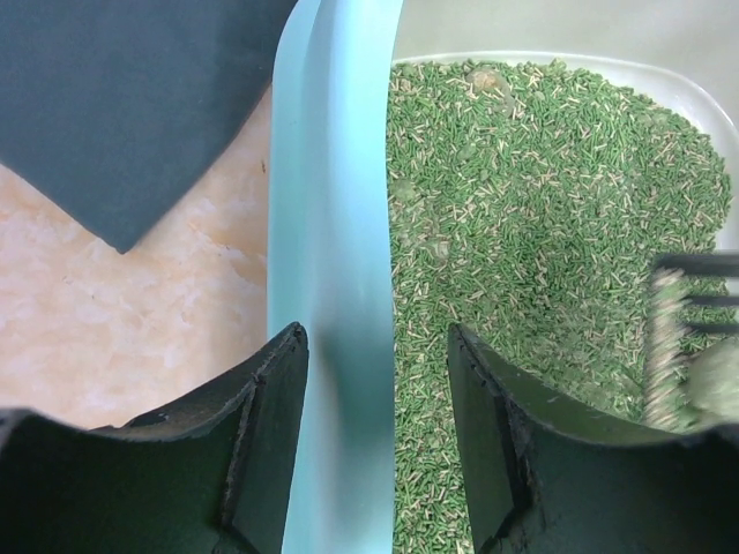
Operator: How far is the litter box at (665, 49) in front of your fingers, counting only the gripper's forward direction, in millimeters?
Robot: approx. 221 millimeters
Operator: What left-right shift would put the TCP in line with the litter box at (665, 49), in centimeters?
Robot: right by 18.6 centimeters
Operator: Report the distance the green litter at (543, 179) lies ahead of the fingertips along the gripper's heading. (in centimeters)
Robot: approx. 16.2 centimeters
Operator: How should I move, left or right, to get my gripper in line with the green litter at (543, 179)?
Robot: right
